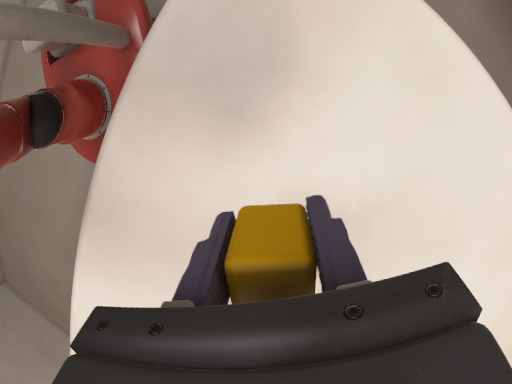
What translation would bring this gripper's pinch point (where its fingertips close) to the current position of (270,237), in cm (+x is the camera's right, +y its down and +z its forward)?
(-0.3, 0.4, -3.8)

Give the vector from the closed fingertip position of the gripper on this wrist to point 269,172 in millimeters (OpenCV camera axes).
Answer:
(4, -36, 118)

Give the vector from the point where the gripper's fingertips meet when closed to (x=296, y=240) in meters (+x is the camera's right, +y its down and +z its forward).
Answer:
(0.008, 0.005, -0.042)

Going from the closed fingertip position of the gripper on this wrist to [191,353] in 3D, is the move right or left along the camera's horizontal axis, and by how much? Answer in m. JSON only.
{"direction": "left", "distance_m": 0.024}

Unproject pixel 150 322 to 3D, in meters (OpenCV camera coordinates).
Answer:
(-0.029, 0.036, 0.063)

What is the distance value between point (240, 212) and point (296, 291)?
0.054m

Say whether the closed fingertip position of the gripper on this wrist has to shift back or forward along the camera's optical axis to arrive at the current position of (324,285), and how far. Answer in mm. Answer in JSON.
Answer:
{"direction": "back", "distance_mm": 69}

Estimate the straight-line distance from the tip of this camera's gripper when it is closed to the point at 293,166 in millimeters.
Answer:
124

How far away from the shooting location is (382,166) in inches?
10.15

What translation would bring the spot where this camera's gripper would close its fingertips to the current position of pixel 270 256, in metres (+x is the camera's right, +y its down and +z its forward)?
(-0.004, 0.010, -0.050)

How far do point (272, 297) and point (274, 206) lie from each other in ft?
0.171

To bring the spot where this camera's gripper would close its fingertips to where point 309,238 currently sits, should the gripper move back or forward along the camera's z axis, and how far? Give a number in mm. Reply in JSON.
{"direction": "back", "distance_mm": 39}

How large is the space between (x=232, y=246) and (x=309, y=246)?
0.107 ft

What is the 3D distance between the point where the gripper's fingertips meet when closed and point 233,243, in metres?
0.044

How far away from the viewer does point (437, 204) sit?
0.886ft

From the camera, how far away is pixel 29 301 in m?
1.698

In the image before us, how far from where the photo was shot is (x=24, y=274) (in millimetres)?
1528

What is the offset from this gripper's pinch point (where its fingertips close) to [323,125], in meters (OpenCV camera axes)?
(0.057, -0.081, 0.095)

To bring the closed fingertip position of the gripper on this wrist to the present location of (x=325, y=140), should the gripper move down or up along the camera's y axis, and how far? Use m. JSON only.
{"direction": "up", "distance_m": 0.067}

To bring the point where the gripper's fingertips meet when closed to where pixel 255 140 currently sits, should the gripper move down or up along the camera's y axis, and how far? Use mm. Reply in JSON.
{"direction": "up", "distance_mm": 66}
